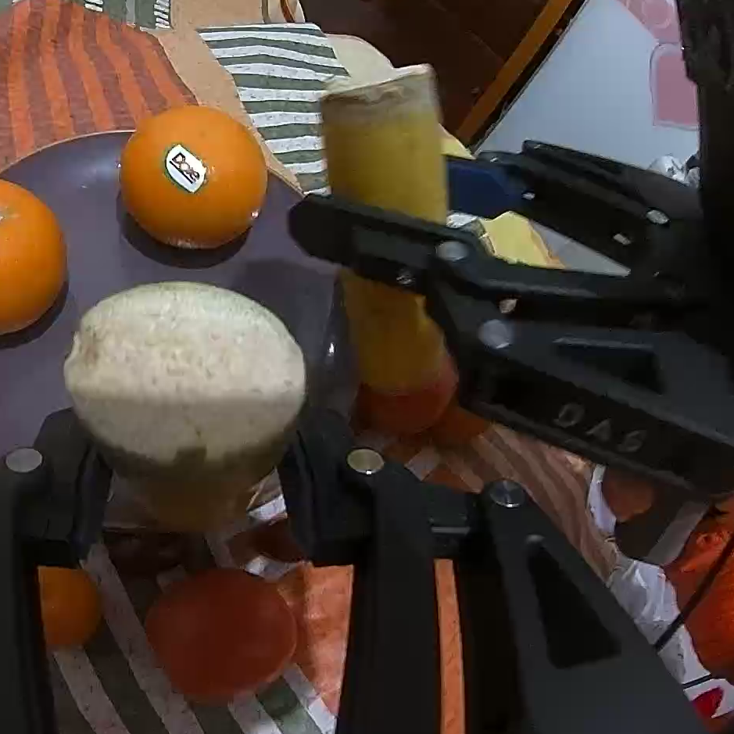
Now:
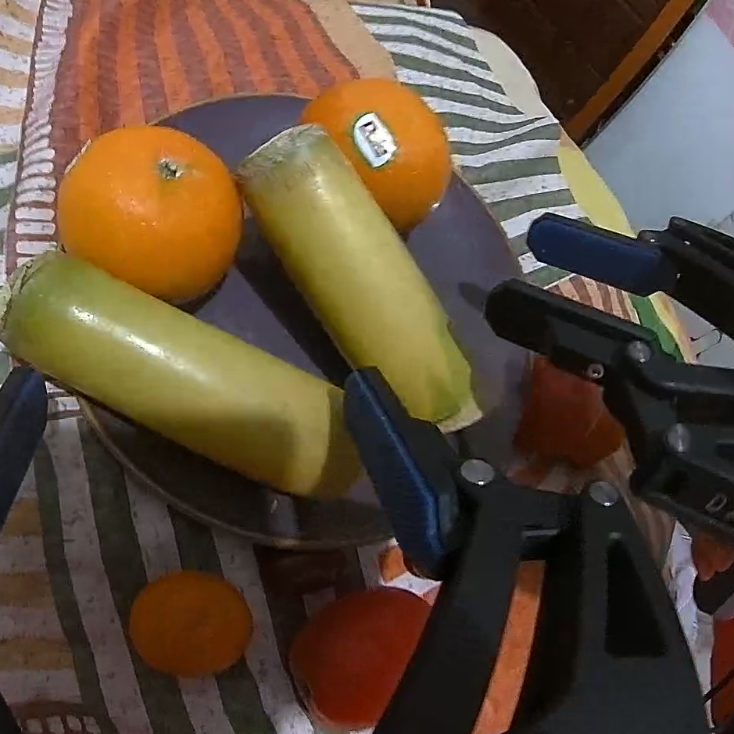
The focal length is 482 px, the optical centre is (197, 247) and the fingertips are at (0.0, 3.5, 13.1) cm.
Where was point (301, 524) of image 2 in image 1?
[137, 512]
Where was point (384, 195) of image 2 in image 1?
[204, 214]
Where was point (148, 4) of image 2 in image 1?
[2, 60]
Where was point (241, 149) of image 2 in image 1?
[72, 187]
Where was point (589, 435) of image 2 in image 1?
[448, 404]
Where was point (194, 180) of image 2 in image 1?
[13, 224]
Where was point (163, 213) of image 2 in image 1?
out of view
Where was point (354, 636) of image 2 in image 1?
[196, 611]
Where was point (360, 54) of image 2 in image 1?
[202, 80]
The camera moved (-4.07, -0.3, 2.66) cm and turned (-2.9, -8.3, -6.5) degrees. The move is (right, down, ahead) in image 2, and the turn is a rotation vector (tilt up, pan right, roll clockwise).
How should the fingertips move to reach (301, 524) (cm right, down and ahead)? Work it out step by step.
In image 1: (137, 512)
Lens distortion: too large to triangulate
Estimated depth ≈ 12.7 cm
Right of the camera ≈ 3.2 cm
Down from the camera ≈ 8.5 cm
Offset = (right, down, depth) - fingertips = (3.2, 8.5, 12.7) - (0.0, 3.5, 13.1) = (3.2, 5.0, -0.4) cm
Is that point where the fingertips would close? no
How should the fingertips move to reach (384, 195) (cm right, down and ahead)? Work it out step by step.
In image 1: (204, 214)
Lens distortion: too large to triangulate
Estimated depth ≈ 16.3 cm
Right of the camera ≈ 6.7 cm
Down from the camera ≈ -1.8 cm
Offset = (right, down, depth) - fingertips = (6.7, -1.8, 16.3) - (0.0, 3.5, 13.1) = (6.7, -5.3, 3.2) cm
Is that point where the fingertips would close? no
